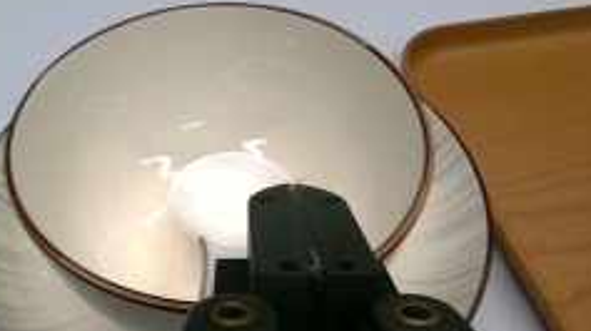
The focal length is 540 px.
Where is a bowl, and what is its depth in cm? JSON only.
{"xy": [228, 83], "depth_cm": 19.1}
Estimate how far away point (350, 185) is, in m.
0.176
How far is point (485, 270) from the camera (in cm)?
16.9
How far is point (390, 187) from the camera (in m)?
0.155
